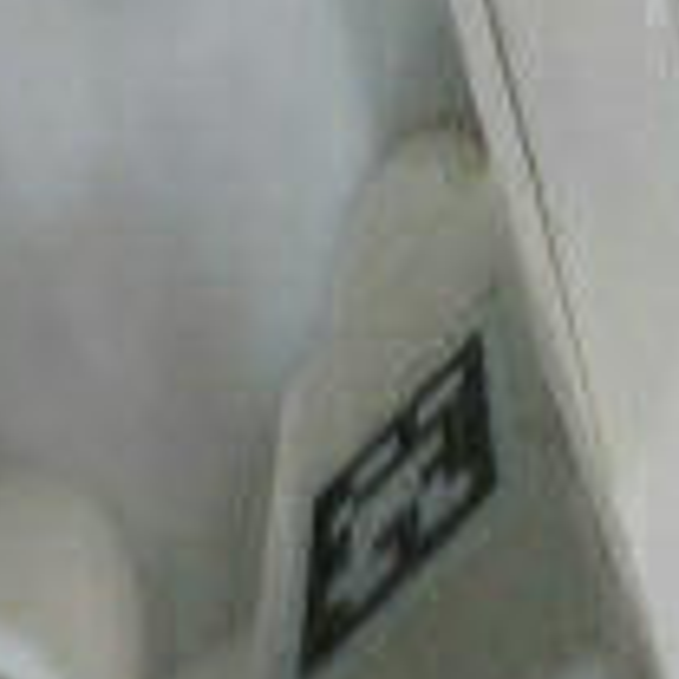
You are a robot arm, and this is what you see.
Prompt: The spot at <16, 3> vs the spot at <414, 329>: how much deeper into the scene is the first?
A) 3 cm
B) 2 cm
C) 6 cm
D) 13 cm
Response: A

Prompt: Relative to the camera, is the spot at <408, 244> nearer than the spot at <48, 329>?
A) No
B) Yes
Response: B

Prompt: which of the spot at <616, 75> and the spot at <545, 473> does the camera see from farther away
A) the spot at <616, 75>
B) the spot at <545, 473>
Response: A

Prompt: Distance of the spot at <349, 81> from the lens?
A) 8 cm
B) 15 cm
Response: B

